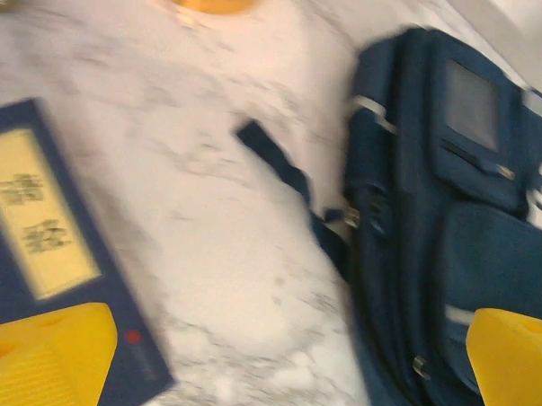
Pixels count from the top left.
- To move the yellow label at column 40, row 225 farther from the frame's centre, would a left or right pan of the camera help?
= right
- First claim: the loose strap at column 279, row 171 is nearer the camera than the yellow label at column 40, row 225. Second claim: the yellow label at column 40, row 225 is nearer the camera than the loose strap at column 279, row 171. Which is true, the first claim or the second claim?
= the second claim
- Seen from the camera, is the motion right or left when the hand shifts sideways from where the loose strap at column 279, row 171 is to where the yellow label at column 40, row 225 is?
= left
